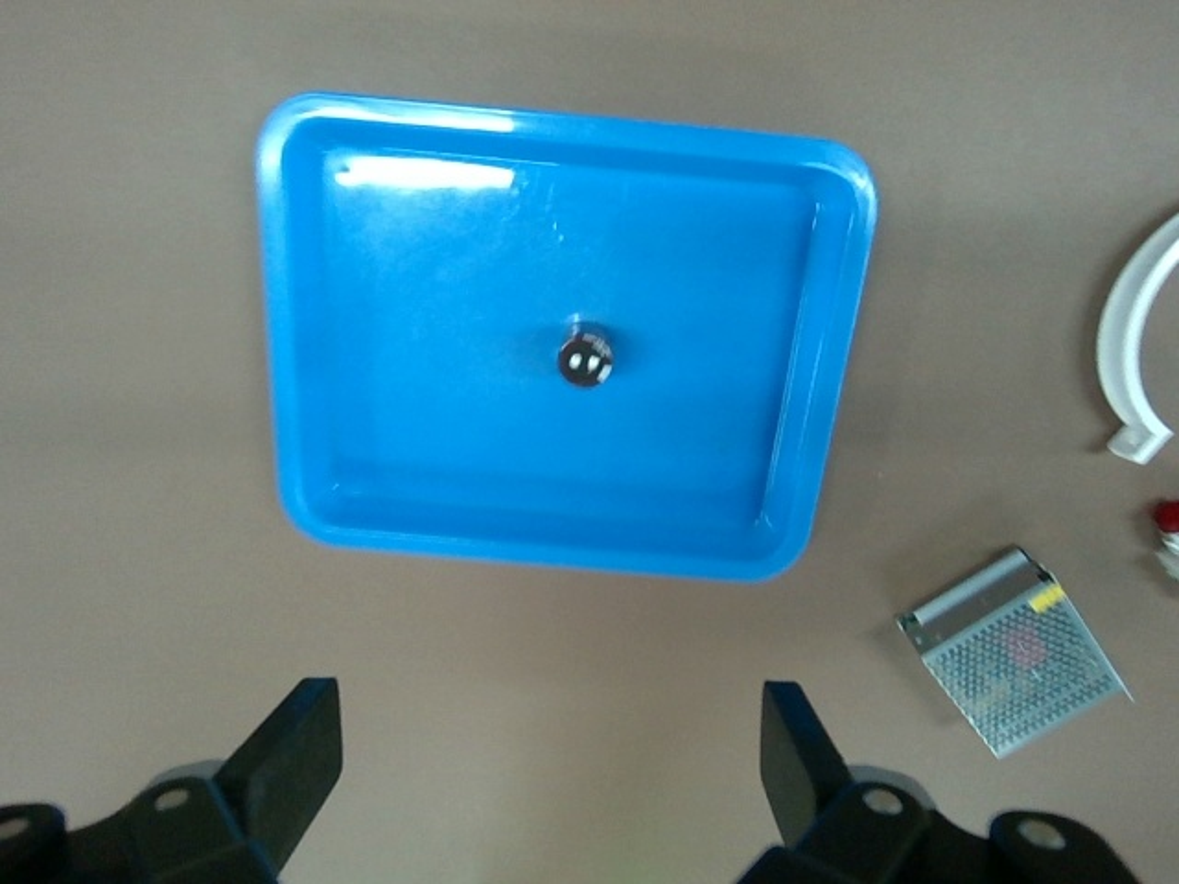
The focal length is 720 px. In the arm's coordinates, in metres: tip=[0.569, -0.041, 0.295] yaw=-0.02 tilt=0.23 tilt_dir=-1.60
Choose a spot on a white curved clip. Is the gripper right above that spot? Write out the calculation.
White curved clip: at (1144, 275)
Where the gripper would land: (578, 399)
Offset right in the image ≈ 0.328 m
Offset up in the image ≈ 0.074 m
Image right, in the arm's axes = (cos(yaw), sin(yaw)) = (cos(-0.02), sin(-0.02)) = (1.000, -0.020)
Image up, in the arm's axes = (-sin(yaw), cos(yaw)) = (0.020, 1.000)
Move = offset right × image right + offset up × image up = 0.328 × (1.000, -0.020) + 0.074 × (0.020, 1.000) = (0.329, 0.067) m
New position = tip + move = (0.569, -0.041) + (0.329, 0.067) = (0.898, 0.026) m
Distance to move = √(0.329² + 0.067²) = 0.336 m
Lined up (within 0.02 m)? 0.336 ≥ 0.02, so no
